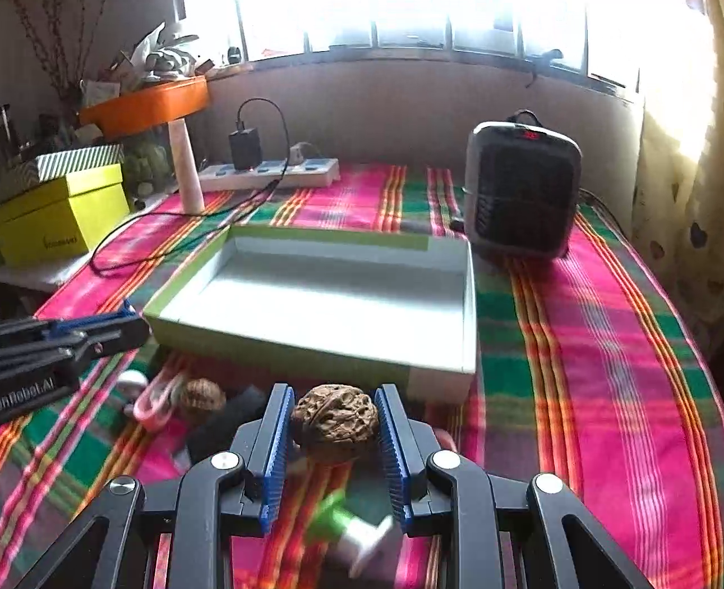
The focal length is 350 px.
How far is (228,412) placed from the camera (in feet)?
0.573

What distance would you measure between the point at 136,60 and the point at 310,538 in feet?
2.456

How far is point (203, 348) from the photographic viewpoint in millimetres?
231

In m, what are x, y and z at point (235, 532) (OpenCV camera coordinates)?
(-0.027, 0.052, 0.059)

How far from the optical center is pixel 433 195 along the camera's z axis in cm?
47.2

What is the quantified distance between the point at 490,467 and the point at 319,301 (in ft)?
0.611

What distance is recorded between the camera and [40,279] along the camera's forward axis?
1.169 feet

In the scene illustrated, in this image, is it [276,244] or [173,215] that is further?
[173,215]

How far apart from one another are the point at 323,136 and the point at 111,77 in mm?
457

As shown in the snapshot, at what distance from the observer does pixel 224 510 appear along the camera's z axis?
0.060 meters

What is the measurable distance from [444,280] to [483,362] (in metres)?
0.096

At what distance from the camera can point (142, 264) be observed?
0.356m

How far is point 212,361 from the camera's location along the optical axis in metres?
0.236

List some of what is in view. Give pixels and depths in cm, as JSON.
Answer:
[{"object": "brown walnut", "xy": [336, 420], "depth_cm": 10.3}, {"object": "tray", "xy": [322, 302], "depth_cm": 28.7}]

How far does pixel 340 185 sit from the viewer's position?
1.668 ft

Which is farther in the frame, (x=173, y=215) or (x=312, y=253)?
(x=173, y=215)

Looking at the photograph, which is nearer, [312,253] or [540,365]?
[540,365]

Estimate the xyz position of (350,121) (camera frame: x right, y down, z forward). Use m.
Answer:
(-0.016, -0.338, 0.615)
